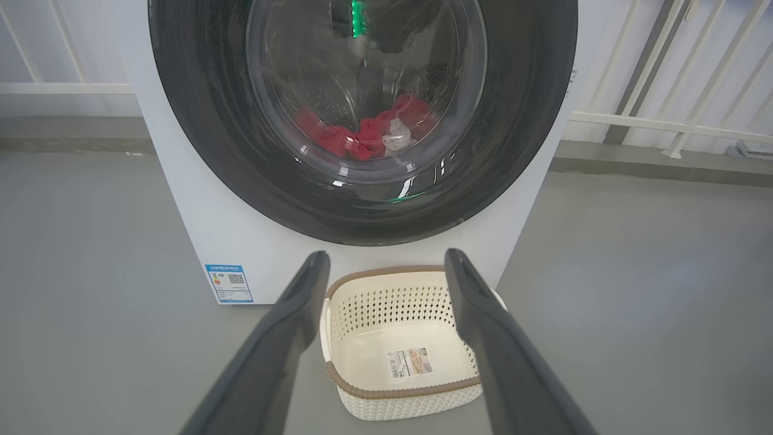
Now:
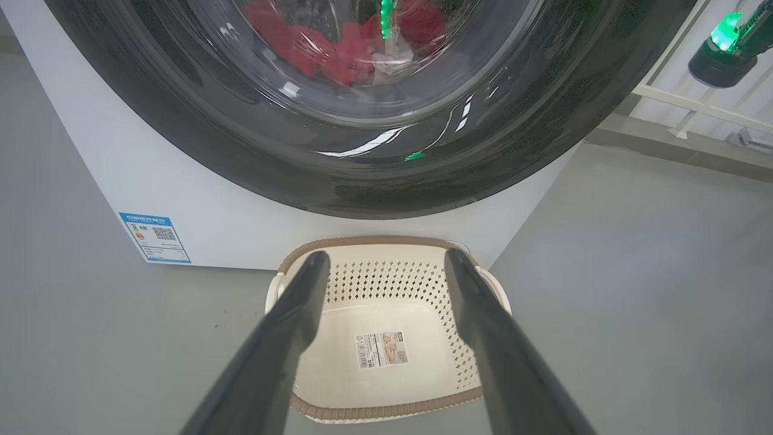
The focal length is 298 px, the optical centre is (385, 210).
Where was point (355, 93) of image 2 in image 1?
[372, 164]
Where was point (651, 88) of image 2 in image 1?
[635, 118]
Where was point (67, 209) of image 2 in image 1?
[153, 268]
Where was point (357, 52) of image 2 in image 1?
[371, 137]
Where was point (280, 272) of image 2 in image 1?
[326, 298]
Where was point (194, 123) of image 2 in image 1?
[270, 195]
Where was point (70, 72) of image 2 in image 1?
[189, 169]
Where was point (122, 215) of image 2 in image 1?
[206, 266]
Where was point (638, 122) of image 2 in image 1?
[631, 149]
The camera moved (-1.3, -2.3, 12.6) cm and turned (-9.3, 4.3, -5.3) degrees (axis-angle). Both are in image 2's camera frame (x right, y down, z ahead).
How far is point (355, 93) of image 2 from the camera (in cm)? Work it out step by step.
In image 1: (372, 164)
Lens distortion: small
Without the rotation = (372, 164) rotated by (9.3, -4.3, 5.3) degrees = (355, 110)
Disparity in y = 110 − 93 = 17 px
Pixels from centre = 110 − 210 = -100 px
Depth = (focal length × move down − pixels from centre × move ahead) / disparity = (298 × (-2.3) − (-100) × 12.6) / 17 = (-685.4 − (-1260)) / 17 = 574.6 / 17 = 33.8 cm
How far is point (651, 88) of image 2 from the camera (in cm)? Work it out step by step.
In image 1: (635, 118)
Lens distortion: too large to triangulate
Depth ≈ 105.9 cm
